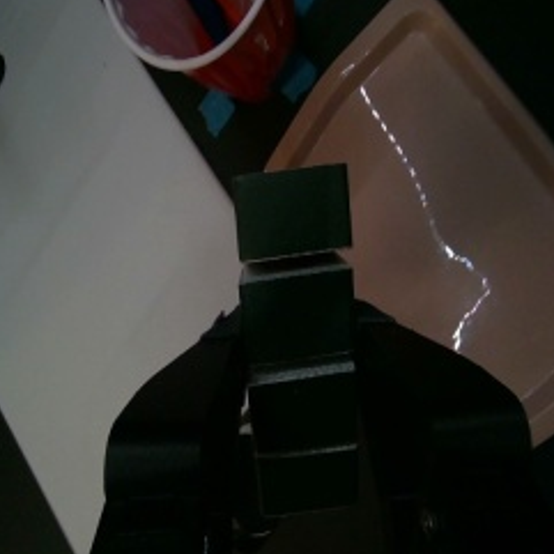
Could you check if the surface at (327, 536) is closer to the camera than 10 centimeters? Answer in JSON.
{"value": false}
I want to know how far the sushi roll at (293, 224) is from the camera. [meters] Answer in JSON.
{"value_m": 0.119}
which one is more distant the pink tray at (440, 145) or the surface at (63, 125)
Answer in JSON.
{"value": "surface at (63, 125)"}
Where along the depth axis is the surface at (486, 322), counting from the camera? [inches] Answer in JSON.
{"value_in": 9.3}
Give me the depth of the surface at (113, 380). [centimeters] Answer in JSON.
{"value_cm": 31.7}
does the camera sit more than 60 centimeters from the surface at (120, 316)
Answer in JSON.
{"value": false}
